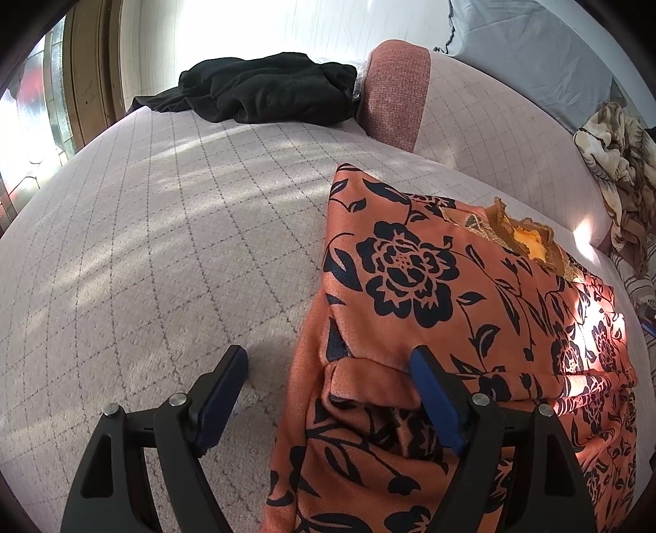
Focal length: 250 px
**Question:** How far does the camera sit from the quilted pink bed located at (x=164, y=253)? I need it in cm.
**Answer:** Its depth is about 15.0 cm.

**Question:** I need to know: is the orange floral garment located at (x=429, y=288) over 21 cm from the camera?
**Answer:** No.

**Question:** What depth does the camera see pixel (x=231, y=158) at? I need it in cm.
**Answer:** Looks like 23.7 cm.

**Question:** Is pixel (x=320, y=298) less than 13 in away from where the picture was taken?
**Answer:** Yes.

